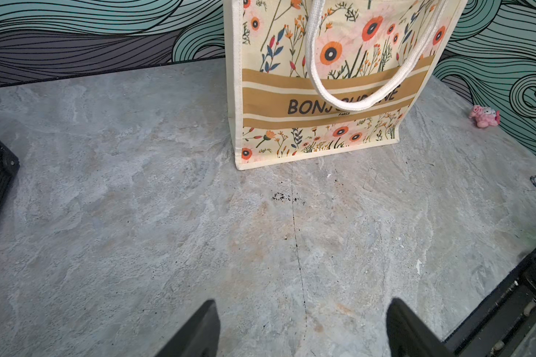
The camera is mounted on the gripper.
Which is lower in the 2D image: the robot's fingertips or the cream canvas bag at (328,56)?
the robot's fingertips

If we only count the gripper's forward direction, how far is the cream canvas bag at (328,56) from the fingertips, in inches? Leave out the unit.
10.7

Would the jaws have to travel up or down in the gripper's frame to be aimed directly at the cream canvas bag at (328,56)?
up

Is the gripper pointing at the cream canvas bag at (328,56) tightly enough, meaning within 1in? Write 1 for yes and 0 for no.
0

